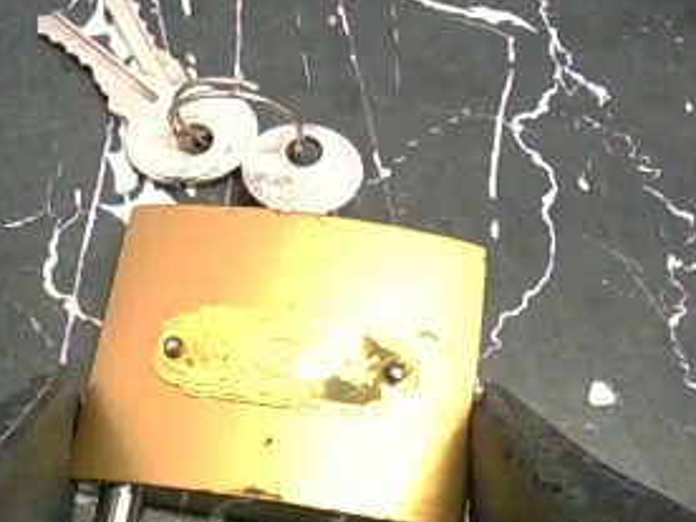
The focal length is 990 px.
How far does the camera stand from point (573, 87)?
19.3 cm

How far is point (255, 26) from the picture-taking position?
0.185 m

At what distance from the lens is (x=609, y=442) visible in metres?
0.164

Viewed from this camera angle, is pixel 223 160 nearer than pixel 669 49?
Yes

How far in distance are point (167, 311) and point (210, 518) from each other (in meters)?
0.032

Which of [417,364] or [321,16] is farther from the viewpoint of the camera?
[321,16]

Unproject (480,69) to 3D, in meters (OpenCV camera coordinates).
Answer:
(0.025, -0.036, 0.190)

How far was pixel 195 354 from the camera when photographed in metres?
0.141

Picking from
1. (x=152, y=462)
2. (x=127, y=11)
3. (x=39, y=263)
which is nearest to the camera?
(x=152, y=462)

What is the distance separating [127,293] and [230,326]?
0.017m

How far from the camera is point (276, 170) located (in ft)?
0.550

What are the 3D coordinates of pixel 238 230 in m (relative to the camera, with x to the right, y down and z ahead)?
(-0.017, -0.005, 0.150)

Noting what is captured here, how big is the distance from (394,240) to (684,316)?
0.193 feet

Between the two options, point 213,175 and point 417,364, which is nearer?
point 417,364

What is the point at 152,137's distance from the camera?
171 millimetres

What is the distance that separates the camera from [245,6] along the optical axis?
187 millimetres

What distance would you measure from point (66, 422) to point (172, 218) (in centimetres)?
3.5

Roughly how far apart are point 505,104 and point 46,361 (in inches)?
3.77

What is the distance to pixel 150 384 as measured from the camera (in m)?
0.140

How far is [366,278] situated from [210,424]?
3.2cm

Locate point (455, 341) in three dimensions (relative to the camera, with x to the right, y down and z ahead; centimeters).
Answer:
(1.6, 1.2, 14.8)

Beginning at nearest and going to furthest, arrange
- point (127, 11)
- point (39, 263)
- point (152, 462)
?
point (152, 462) → point (39, 263) → point (127, 11)

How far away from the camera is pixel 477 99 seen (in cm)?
18.7
